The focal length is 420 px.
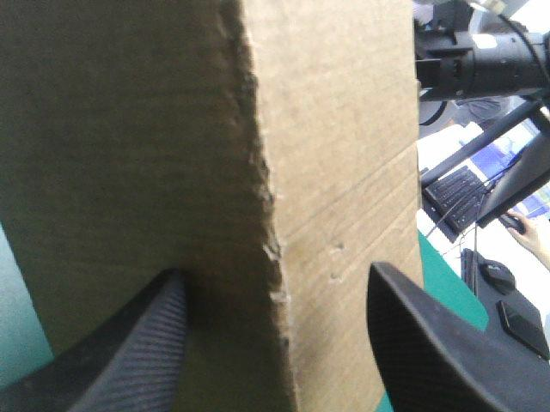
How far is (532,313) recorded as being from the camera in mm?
1060

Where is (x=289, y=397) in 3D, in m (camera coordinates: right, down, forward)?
(0.005, 0.059, 0.119)

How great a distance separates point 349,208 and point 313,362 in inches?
1.94

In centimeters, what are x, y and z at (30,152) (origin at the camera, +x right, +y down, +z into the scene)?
(-7.5, -1.0, 13.3)

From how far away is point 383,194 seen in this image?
16.9 centimetres

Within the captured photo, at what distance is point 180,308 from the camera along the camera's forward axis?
110 millimetres

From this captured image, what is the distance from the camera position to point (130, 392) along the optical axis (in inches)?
3.05

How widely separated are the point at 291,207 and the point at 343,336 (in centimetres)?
6.0

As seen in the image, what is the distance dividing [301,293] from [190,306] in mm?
32

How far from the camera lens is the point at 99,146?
118 millimetres

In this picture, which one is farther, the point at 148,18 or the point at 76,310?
the point at 76,310

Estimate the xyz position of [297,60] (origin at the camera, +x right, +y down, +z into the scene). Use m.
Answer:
(0.007, -0.032, 0.109)

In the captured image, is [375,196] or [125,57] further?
[375,196]

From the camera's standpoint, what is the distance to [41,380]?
0.223ft

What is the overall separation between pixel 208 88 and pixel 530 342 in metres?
1.092

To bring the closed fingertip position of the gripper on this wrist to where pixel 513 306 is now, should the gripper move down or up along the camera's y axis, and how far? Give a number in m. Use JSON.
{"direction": "down", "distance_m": 0.258}

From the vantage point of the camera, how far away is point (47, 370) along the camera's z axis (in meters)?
0.071

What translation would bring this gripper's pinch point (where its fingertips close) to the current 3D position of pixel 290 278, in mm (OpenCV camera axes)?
(3, -7, -8)

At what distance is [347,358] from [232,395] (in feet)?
0.142

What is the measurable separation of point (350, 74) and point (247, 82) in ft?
0.181

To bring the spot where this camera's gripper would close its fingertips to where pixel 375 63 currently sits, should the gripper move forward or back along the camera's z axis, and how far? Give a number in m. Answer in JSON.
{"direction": "forward", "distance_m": 0.033}

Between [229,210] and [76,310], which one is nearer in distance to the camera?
[229,210]

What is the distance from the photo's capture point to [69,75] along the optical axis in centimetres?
11.5

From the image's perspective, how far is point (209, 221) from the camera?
0.358 ft

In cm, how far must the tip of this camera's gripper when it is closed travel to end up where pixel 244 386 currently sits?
2.9
